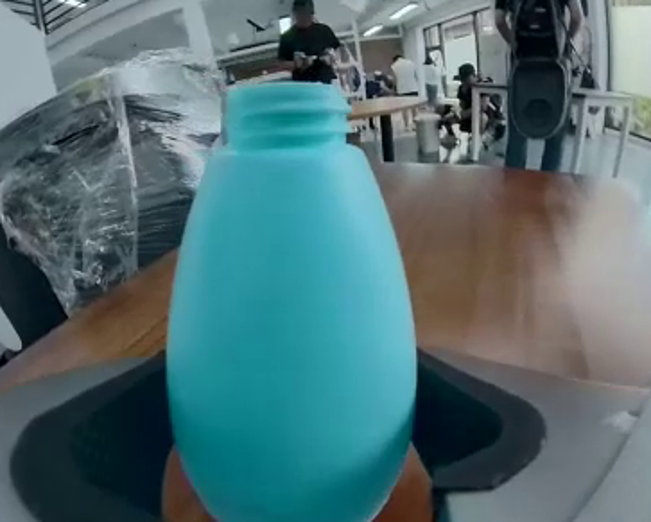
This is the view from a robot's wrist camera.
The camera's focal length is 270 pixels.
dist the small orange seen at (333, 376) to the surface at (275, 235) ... not visible
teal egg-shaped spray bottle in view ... yes
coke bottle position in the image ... not in view
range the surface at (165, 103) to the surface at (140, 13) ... 3.818 m
